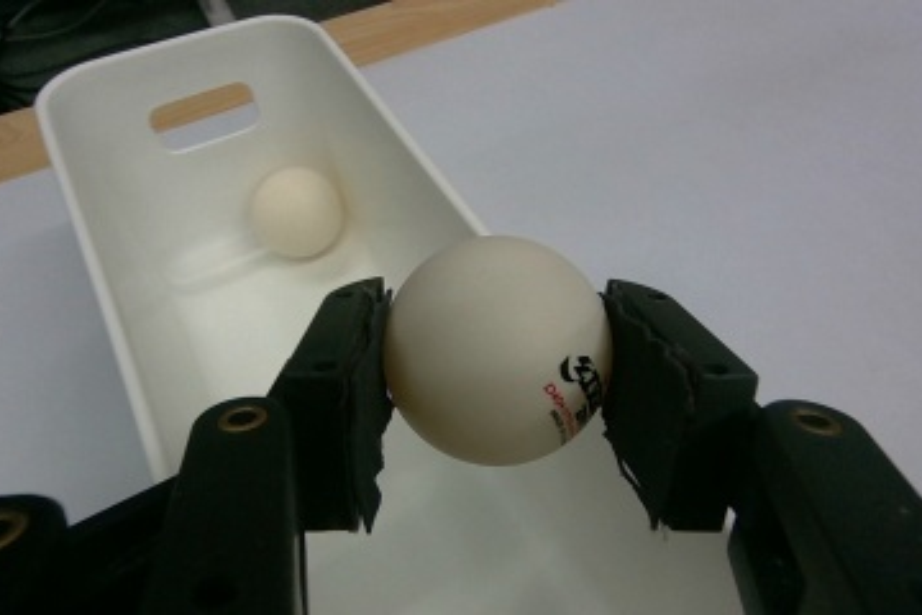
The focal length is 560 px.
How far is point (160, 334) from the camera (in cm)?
20.0
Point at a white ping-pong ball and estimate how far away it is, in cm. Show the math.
Location: (298, 211)
Endpoints: (252, 227), (340, 198)
Size in pixels = sqrt((340 - 252)^2 + (227 - 198)^2) = 93 px
Real size ≈ 4.0 cm
Depth = focal length * real size / size in pixels = 560 * 4.0 / 93 = 24.1 cm
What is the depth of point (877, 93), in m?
0.343
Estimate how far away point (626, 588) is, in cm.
17.5
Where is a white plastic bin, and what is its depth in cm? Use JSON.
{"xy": [206, 301], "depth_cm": 24.7}
